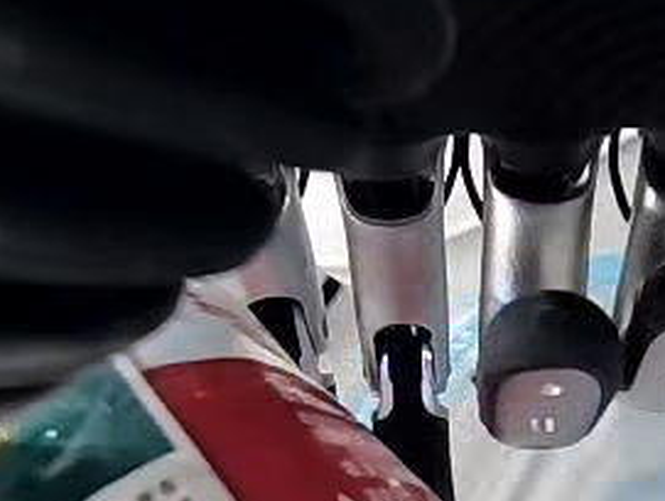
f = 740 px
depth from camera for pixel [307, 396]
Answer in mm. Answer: Its depth is about 103 millimetres.
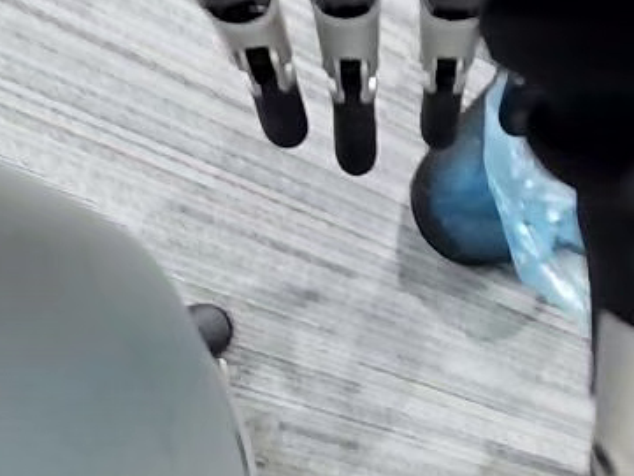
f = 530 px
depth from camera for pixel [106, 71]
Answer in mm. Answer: Its depth is about 594 millimetres.
